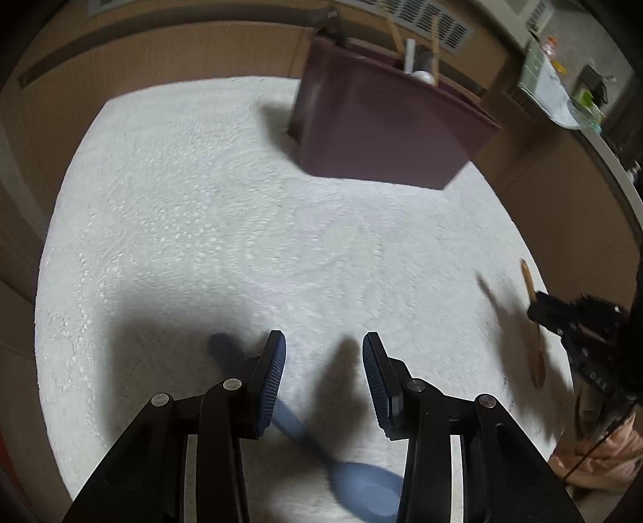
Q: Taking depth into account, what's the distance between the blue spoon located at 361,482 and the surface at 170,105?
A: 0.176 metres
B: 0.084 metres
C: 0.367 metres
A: C
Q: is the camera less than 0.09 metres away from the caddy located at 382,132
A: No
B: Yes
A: A
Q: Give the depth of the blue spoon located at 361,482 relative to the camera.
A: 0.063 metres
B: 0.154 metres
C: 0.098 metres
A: C
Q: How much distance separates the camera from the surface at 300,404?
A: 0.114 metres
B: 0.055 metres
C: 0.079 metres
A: A
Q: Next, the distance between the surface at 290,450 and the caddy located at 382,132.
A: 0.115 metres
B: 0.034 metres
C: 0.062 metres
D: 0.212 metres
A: D
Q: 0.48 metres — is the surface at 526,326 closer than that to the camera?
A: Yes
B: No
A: A
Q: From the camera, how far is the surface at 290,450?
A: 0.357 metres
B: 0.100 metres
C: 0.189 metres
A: B
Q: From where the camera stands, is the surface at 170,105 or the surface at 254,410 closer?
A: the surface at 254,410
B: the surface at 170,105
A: A
